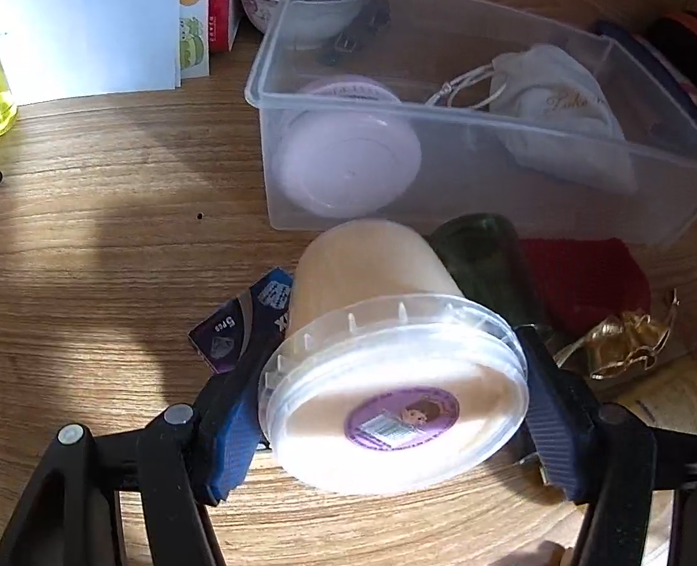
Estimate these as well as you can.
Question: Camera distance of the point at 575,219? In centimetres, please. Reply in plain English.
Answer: Looking through the camera, the point at 575,219 is about 18.5 cm away.

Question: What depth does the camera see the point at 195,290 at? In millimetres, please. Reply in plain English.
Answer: From the lens, the point at 195,290 is about 167 mm away.

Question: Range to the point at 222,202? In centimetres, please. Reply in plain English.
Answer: From the lens, the point at 222,202 is about 19.5 cm away.

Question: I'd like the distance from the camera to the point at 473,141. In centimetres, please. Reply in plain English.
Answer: Along the camera's viewing axis, the point at 473,141 is 13.9 cm out.

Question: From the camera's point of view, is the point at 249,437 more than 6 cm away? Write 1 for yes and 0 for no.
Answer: 1

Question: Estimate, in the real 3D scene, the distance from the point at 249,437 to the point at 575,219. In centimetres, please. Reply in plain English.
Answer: Measured point to point, the point at 249,437 and the point at 575,219 are 18.5 cm apart.

